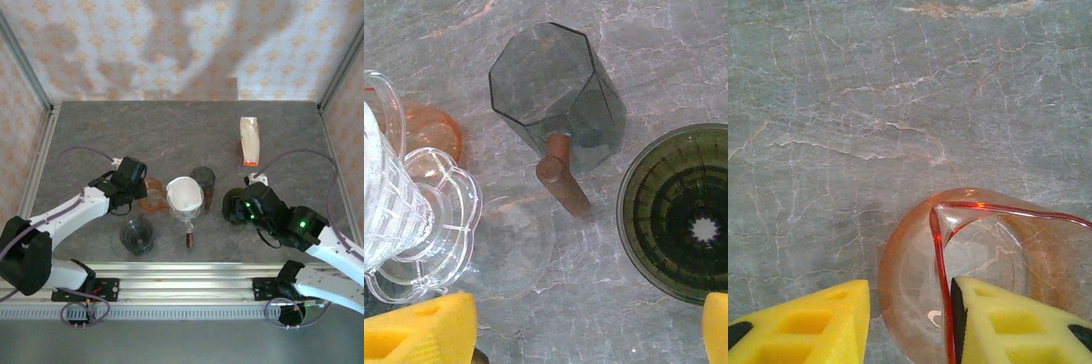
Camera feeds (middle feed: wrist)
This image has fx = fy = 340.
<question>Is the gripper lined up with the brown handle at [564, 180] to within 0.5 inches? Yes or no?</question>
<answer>No</answer>
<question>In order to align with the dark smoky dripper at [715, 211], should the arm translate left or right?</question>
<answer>Right</answer>
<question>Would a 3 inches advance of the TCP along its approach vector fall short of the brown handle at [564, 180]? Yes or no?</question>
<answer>Yes</answer>
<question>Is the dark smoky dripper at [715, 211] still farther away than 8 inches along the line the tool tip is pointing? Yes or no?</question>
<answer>No</answer>
